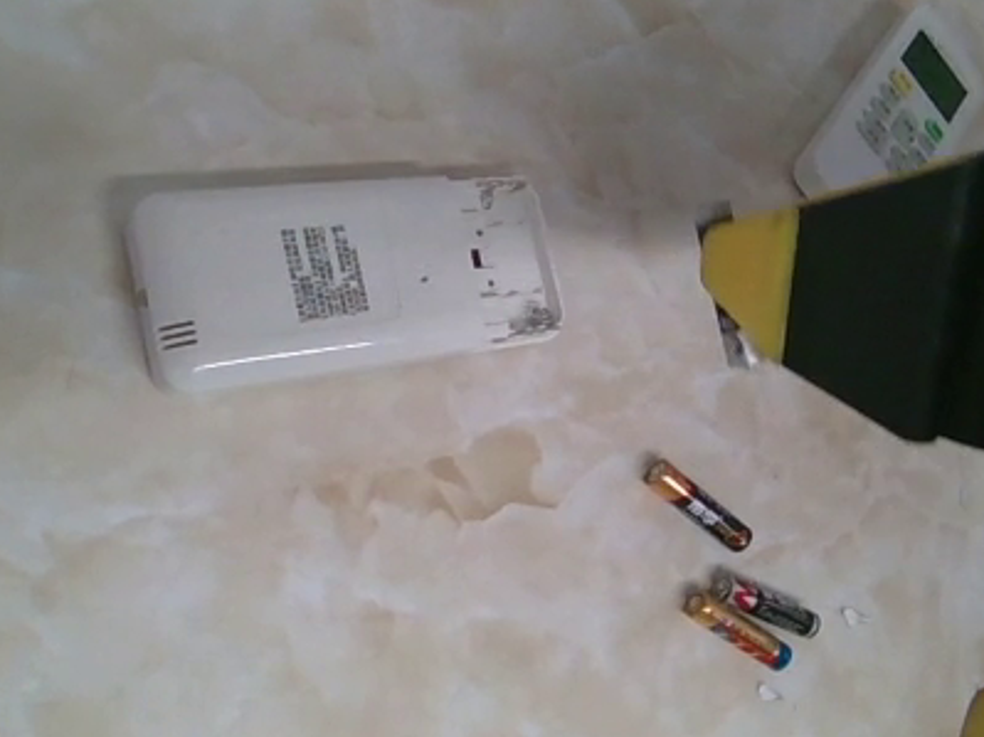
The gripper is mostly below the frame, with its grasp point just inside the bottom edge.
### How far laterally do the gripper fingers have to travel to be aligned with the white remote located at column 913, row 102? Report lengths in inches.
right by 7.4 inches

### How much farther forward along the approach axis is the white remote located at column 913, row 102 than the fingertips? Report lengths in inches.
14.1 inches

